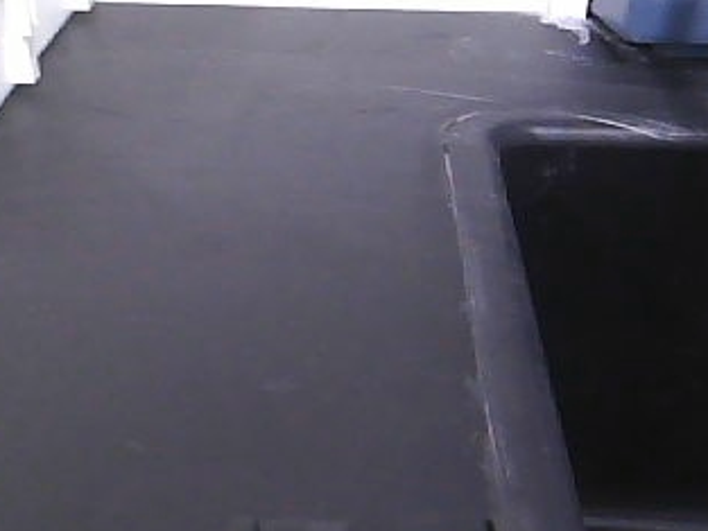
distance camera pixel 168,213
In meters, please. Around 0.525 m
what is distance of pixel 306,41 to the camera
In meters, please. Around 0.736 m
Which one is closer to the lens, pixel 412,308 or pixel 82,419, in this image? Pixel 82,419
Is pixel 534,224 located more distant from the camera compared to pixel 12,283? Yes
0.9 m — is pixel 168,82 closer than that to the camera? Yes
